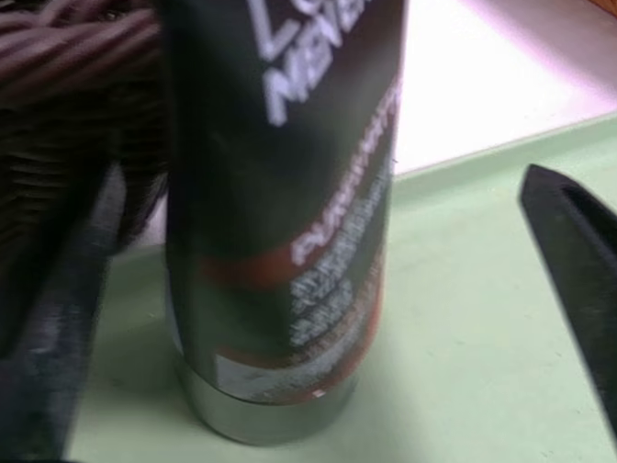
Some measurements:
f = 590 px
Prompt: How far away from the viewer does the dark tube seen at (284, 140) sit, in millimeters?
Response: 72 millimeters

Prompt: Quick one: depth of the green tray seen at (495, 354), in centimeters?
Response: 17.1 centimeters

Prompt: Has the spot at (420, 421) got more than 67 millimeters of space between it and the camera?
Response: Yes

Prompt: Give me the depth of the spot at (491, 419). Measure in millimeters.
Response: 159 millimeters

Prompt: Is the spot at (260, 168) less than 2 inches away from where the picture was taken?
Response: No

